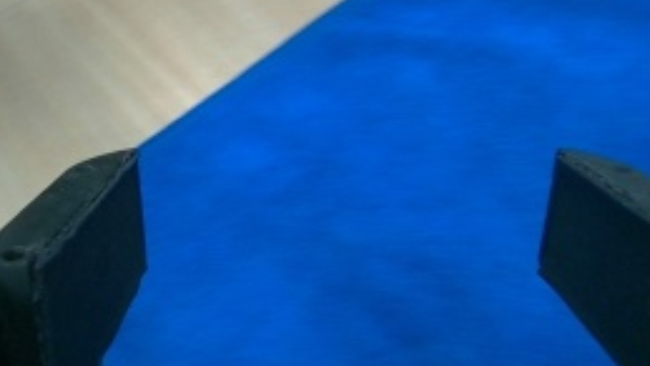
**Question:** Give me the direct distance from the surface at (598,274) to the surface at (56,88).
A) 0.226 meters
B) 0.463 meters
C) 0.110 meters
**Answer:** A

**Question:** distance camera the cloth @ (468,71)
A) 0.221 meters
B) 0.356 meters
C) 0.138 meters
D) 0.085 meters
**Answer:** A

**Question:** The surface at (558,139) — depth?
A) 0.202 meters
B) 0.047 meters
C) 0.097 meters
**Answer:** A

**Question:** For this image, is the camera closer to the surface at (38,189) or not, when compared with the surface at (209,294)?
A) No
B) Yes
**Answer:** A

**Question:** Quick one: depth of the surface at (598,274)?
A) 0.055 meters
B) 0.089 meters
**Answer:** B

